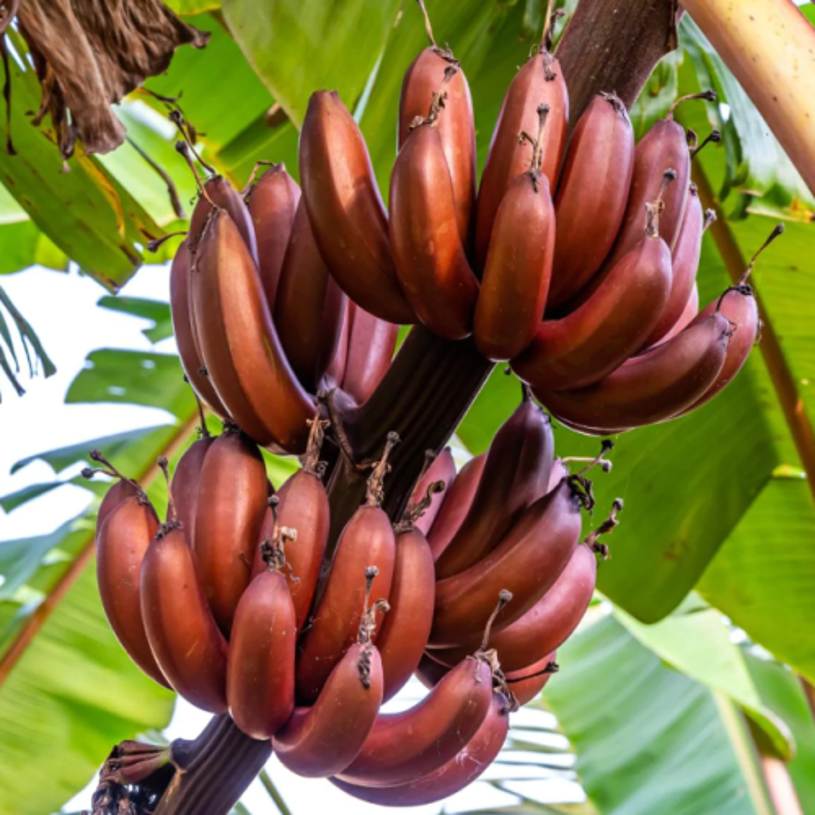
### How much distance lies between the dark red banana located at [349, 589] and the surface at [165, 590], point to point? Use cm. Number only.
9.9

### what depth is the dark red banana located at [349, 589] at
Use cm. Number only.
87.4

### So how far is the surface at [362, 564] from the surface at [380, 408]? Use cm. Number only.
10.1

